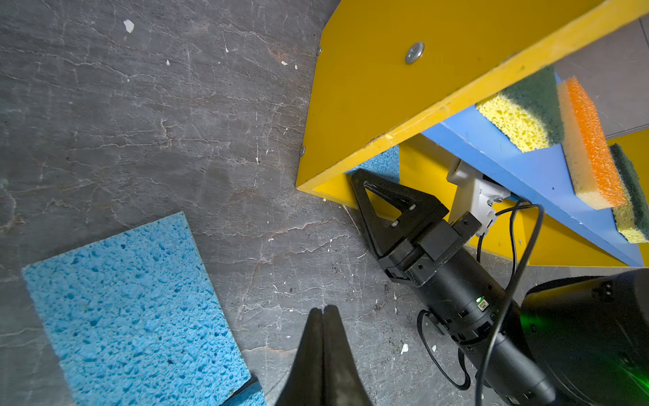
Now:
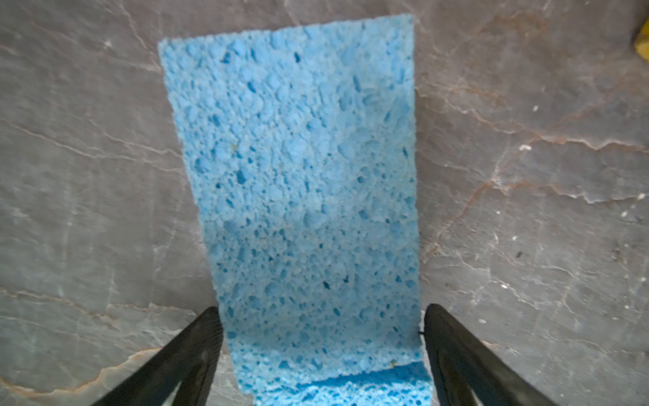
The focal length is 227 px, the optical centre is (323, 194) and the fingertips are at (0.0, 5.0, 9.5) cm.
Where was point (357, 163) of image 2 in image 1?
[172, 283]
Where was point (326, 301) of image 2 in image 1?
[172, 373]
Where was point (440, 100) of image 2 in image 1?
[220, 234]
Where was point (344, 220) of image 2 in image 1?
[172, 316]
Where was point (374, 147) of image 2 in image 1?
[179, 271]
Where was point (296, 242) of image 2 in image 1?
[141, 343]
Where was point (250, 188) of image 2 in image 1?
[101, 325]
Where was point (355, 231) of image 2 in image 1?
[181, 320]
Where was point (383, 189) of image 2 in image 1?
[191, 290]
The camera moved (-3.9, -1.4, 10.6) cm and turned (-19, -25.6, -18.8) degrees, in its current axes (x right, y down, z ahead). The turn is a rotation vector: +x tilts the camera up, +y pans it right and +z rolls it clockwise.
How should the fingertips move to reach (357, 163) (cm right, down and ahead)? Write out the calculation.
In image 1: (172, 283)
Lens distortion: small
With the camera's turn undone = (172, 283) rotated by (19, 25.6, 18.8) degrees = (288, 169)
Shift in x = 288 - 357 = -69 px
Pixels from centre = 288 - 323 = -35 px
Depth = (focal length * move right - pixels from centre * move ahead) / shift = (227 * (-3.9) - (-35) * 10.6) / (-69) = (-885.3 - (-371)) / (-69) = -514.3 / (-69) = 7.5 cm
Right of the camera = (x - centre x) * depth / focal length = (357 - 323) * 7.5 / 227 = 1.1 cm
Down from the camera = (y - centre y) * depth / focal length = (163 - 194) * 7.5 / 227 = -1.0 cm
Offset = (right, down, depth) - fingertips = (1.1, -1.0, 7.5) - (0.0, 5.0, 9.5) = (1.1, -6.0, -2.0) cm
Is that point where the fingertips would close? no
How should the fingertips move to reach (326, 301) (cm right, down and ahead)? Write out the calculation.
In image 1: (172, 373)
Lens distortion: small, but non-square pixels can throw off triangulation
Estimated depth ≈ 8.6 cm
Right of the camera ≈ 0.1 cm
Down from the camera ≈ 3.8 cm
Offset = (right, down, depth) - fingertips = (0.1, 3.8, 8.6) - (0.0, 5.0, 9.5) = (0.1, -1.2, -0.9) cm
Is that point where the fingertips would close? maybe
